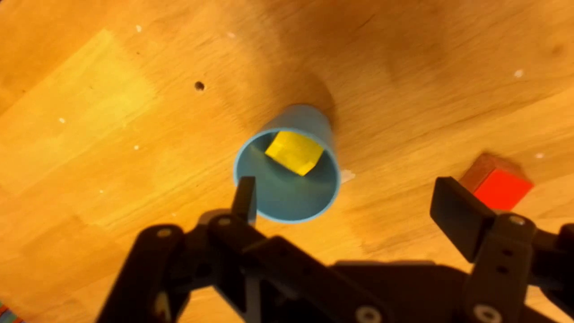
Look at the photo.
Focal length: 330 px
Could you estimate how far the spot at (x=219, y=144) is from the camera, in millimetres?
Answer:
324 mm
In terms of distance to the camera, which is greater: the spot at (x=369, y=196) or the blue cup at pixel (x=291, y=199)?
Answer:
The spot at (x=369, y=196)
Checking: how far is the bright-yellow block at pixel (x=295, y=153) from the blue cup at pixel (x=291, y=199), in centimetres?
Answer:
3.6 cm
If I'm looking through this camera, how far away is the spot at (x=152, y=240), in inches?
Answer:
4.0 in
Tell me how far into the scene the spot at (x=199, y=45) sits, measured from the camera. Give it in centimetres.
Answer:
28.1 cm
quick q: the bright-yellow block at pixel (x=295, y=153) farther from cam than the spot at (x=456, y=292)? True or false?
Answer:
True
